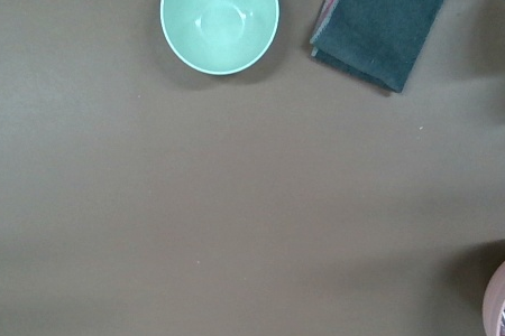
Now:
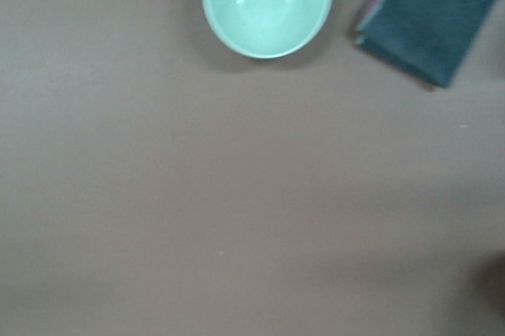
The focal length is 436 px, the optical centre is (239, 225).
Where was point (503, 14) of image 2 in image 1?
[449, 20]
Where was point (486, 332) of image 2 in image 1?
[461, 326]
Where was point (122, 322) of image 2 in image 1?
[106, 334]
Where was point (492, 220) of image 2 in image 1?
[456, 216]
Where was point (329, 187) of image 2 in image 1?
[296, 193]
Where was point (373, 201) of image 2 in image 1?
[339, 204]
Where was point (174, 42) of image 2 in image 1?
[139, 64]
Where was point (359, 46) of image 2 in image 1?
[314, 58]
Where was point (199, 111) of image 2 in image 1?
[166, 128]
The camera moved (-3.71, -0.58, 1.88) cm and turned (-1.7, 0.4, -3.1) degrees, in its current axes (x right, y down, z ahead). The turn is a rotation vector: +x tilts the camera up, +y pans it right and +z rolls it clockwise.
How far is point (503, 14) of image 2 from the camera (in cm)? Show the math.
Same point in image 1: (449, 20)
Lens distortion: small
Without the rotation = (449, 20) rotated by (1.7, -0.4, 3.1) degrees = (459, 17)
Parallax in x = 459 - 503 = -44 px
Pixels from centre = 459 - 239 = 220 px
Depth = (focal length * move right - pixels from centre * move ahead) / parallax = (436 * (-3.71) - 220 * 1.88) / (-44) = (-1617.56 - 413.6) / (-44) = -2031.16 / (-44) = 46.2 cm
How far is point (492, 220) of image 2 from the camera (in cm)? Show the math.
Same point in image 1: (456, 216)
Lens distortion: small
Without the rotation = (456, 216) rotated by (1.7, -0.4, 3.1) degrees = (453, 215)
Parallax in x = 453 - 492 = -39 px
Pixels from centre = 453 - 239 = 214 px
Depth = (focal length * move right - pixels from centre * move ahead) / parallax = (436 * (-3.71) - 214 * 1.88) / (-39) = (-1617.56 - 402.32) / (-39) = -2019.88 / (-39) = 51.8 cm
